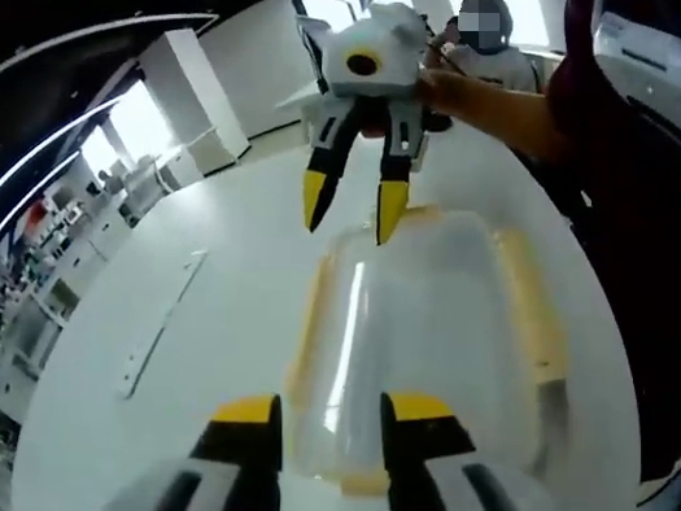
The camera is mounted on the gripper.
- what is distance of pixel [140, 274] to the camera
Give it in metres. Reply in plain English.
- I'd say 0.52 m.
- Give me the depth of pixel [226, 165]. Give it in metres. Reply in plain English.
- Looks like 3.75 m.
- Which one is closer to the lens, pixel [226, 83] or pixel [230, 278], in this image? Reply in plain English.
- Going with pixel [230, 278].
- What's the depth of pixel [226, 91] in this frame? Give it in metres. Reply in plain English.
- I'd say 3.90 m.
